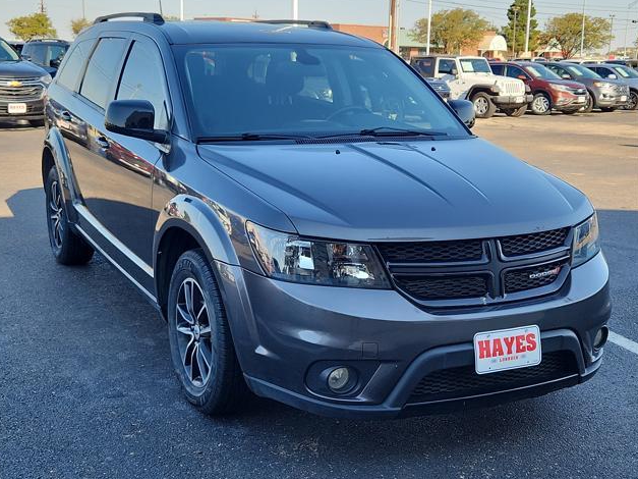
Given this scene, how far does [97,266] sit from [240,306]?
133 inches

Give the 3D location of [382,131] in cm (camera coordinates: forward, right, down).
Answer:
(414, 34, -57)

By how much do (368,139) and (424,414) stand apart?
5.19 ft

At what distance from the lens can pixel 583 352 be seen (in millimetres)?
3207

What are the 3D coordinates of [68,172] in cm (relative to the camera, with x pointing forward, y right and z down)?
(540, -175, -46)

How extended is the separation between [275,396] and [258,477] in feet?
1.11

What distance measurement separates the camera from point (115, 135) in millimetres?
4460

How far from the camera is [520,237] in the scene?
3.06 meters

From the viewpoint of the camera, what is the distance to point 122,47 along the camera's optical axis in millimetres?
4795

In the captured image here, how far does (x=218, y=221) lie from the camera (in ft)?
10.6

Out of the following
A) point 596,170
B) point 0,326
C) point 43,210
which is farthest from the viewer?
point 596,170

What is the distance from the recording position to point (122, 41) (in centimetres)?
484

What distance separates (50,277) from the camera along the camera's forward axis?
578cm

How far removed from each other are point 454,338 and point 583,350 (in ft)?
2.30

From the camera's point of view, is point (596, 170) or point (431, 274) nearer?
point (431, 274)

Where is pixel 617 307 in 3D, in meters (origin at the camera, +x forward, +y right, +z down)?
(5.27, 2.02, 0.46)

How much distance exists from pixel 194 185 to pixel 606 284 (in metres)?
1.85

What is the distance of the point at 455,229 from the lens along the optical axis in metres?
2.92

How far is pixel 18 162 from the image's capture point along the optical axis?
11890 millimetres

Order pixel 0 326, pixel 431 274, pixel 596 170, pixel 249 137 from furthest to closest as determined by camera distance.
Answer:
pixel 596 170 → pixel 0 326 → pixel 249 137 → pixel 431 274

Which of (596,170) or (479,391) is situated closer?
(479,391)

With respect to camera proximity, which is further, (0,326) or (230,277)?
(0,326)

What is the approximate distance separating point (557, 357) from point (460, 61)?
2195 cm
